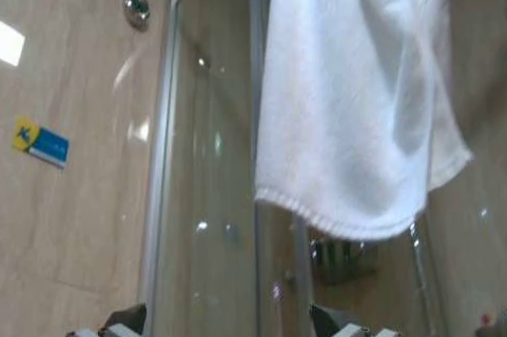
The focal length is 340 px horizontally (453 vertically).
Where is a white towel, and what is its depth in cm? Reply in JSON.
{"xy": [358, 130], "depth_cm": 48.2}
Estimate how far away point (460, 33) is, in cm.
126.1
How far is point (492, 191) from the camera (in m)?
1.08
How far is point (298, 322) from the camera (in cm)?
53.8
